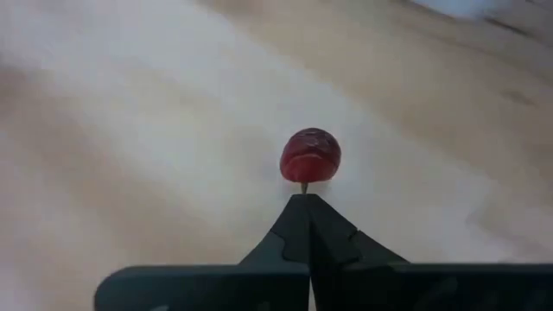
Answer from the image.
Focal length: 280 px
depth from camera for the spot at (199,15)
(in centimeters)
15.9 centimeters.

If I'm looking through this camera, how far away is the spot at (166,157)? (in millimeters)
137 millimeters.

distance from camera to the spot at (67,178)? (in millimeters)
138 millimeters.

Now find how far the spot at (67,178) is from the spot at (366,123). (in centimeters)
14.9 centimeters.

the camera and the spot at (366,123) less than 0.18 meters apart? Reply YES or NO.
YES.

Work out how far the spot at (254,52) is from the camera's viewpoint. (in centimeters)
15.0 centimeters.

